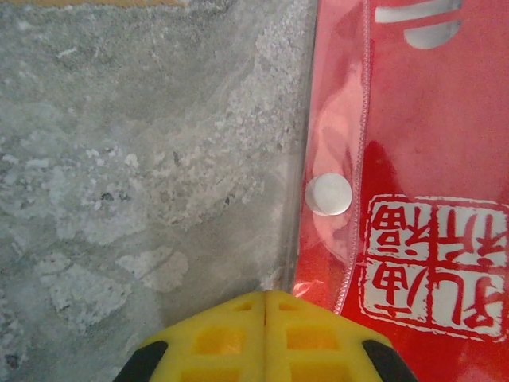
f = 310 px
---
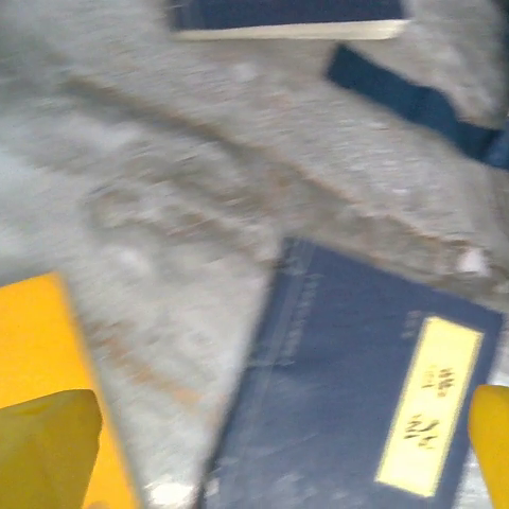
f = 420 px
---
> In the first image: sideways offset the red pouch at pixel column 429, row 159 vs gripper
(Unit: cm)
Relative to the jaws, the side-to-side position of the red pouch at pixel column 429, row 159 is 5 cm to the right.
